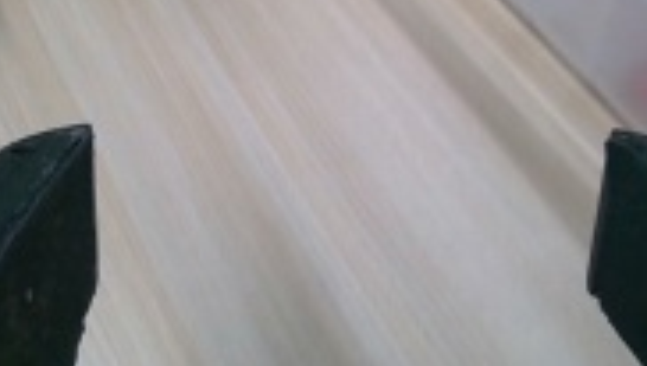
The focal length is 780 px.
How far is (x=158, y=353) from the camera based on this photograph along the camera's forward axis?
175 mm

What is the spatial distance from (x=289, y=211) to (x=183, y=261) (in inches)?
1.13

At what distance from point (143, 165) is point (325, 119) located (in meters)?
0.05

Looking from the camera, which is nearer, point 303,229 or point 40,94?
point 303,229

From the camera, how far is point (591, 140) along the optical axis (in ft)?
0.66

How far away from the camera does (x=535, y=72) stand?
0.699ft

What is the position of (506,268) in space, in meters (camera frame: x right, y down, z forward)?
(0.042, 0.019, 0.185)

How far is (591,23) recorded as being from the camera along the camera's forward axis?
0.610 ft

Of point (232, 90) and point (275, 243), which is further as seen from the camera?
point (232, 90)

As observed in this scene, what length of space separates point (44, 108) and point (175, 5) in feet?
0.17

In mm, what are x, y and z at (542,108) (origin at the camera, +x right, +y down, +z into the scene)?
(57, -20, 207)

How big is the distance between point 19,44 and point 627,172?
0.595 ft

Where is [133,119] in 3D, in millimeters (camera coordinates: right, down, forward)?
(-52, -18, 207)

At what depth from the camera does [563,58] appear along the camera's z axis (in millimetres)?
216

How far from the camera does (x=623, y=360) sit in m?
0.17

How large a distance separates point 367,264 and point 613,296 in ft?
0.29

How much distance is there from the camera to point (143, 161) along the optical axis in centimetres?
20.0

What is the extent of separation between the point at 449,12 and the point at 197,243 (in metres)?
0.10

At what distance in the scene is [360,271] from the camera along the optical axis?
18.4cm

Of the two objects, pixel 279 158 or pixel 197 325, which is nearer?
pixel 197 325

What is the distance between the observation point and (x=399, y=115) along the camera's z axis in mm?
206
